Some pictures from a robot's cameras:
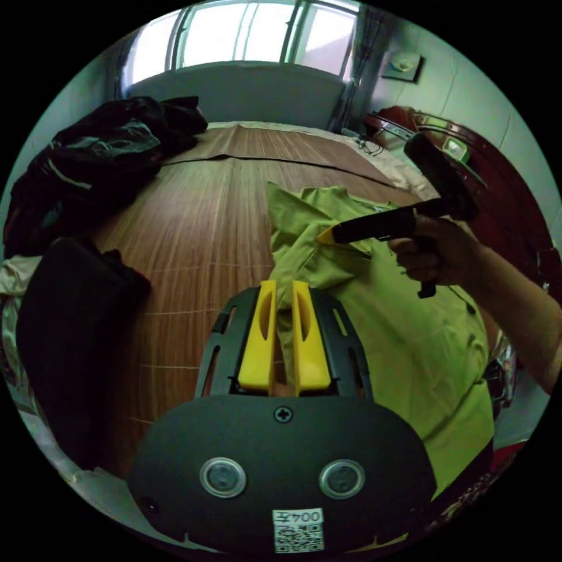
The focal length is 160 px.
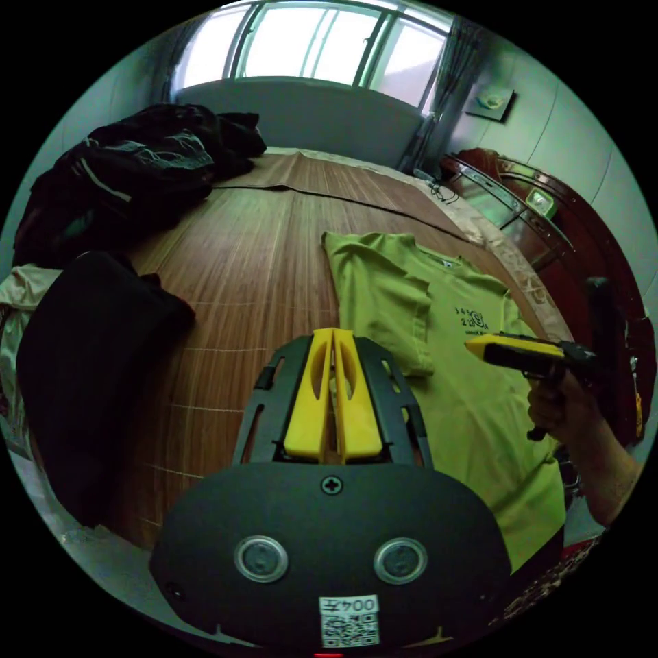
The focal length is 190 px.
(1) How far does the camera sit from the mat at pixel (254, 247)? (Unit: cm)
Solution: 38.0
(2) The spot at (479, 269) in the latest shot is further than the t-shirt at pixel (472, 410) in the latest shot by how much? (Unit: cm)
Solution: 35.6
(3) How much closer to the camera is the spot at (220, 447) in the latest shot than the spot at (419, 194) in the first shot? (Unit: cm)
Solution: 59.6
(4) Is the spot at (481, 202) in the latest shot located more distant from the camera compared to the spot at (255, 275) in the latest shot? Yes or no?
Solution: Yes
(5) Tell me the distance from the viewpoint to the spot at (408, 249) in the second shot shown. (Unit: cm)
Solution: 50.8
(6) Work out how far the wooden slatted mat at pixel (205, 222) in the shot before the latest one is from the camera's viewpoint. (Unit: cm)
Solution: 33.5
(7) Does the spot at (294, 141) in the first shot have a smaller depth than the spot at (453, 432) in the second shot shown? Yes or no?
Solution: No
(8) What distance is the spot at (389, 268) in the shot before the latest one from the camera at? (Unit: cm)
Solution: 35.8
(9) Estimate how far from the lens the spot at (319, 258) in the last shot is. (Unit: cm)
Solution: 40.4
